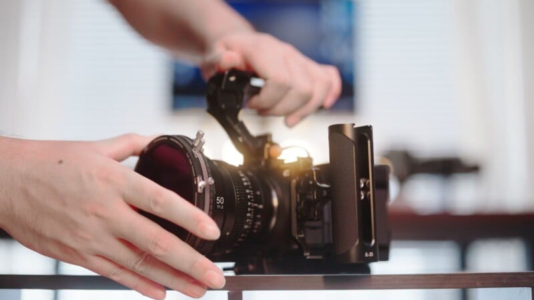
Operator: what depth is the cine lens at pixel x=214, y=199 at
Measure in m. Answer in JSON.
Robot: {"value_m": 0.646}
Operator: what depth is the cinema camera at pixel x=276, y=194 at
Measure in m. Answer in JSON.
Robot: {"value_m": 0.775}
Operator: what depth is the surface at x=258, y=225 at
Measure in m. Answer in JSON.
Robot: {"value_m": 0.749}
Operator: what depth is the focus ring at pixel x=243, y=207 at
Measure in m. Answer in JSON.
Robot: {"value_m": 0.711}
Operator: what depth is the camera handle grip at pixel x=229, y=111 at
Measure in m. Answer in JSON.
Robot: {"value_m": 0.818}
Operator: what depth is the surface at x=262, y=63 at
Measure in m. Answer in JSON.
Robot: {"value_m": 0.854}
